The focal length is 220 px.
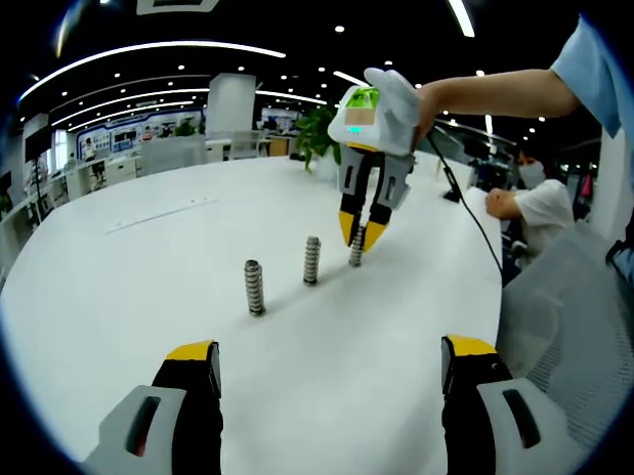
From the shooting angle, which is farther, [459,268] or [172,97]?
[172,97]

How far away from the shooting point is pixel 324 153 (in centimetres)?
69.7

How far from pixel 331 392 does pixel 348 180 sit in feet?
0.72

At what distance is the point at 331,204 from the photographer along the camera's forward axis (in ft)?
1.70

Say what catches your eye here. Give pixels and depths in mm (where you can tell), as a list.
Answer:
- seated person (522, 202)
- spring (356, 247): 284 mm

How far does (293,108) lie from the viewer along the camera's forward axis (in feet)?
18.44

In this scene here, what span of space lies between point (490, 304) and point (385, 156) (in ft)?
0.82

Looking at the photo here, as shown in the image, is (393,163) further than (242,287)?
No

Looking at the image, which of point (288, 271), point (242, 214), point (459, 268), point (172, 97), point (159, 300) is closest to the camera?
point (159, 300)

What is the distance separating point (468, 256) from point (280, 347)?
37.5 centimetres

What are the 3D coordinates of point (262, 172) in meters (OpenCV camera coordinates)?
(-0.208, -0.248, 0.786)

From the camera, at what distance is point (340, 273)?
27.6 centimetres

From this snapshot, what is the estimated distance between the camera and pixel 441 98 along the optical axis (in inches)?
7.64

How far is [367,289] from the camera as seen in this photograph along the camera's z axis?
0.25 m

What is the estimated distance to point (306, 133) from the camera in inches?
28.69

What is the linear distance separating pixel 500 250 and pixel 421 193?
418 mm

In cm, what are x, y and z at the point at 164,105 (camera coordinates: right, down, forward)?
(-445.1, -379.1, 423.1)

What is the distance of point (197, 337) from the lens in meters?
0.16
